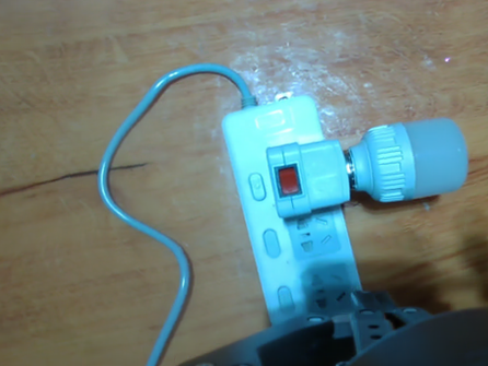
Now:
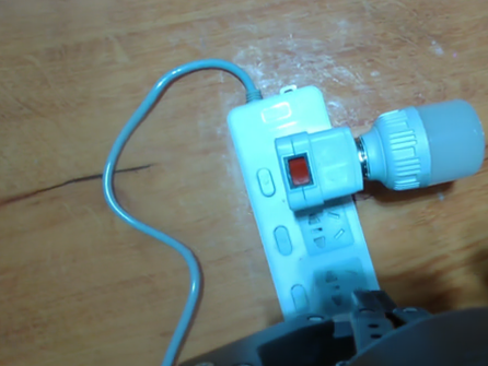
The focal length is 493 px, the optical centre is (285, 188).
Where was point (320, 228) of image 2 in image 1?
[307, 233]
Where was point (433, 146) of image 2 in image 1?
[418, 163]
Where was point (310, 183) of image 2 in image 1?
[298, 192]
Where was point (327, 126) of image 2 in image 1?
[319, 135]
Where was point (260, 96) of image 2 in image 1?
[255, 102]
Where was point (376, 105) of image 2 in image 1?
[368, 115]
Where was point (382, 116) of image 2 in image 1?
[371, 130]
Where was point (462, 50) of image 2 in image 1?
[453, 66]
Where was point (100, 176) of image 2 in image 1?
[95, 172]
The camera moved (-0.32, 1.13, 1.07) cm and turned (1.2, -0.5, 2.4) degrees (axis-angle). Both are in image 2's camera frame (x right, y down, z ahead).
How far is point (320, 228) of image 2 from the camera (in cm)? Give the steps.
In image 1: (307, 233)
Lens distortion: small
Corrected for the turn = (307, 233) rotated by (-1.2, 0.5, -2.4) degrees = (313, 242)
Parallax in y = 242 - 228 = 14 px
Pixels from centre = 242 - 188 = 54 px
Depth = (focal length * move down - pixels from centre * move ahead) / parallax = (493 * 1.13 - 54 * 1.07) / 14 = (557.09 - 57.78) / 14 = 499.31 / 14 = 35.7 cm
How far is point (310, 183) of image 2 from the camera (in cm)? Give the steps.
In image 1: (298, 192)
Lens distortion: small
Corrected for the turn = (298, 192) rotated by (-1.2, 0.5, -2.4) degrees = (303, 202)
Parallax in y = 202 - 183 = 19 px
Pixels from centre = 202 - 188 = 14 px
Depth = (focal length * move down - pixels from centre * move ahead) / parallax = (493 * 1.13 - 14 * 1.07) / 19 = (557.09 - 14.98) / 19 = 542.11 / 19 = 28.5 cm
